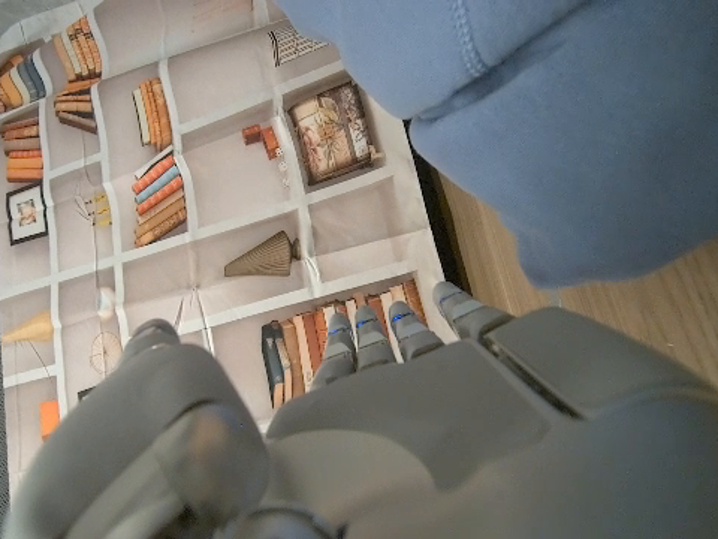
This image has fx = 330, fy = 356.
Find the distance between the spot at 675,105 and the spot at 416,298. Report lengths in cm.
40.8 centimetres

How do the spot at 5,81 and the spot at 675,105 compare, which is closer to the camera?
the spot at 675,105

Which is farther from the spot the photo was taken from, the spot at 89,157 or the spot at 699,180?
the spot at 89,157

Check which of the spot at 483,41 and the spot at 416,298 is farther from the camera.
the spot at 416,298

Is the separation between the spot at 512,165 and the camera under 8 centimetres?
nope

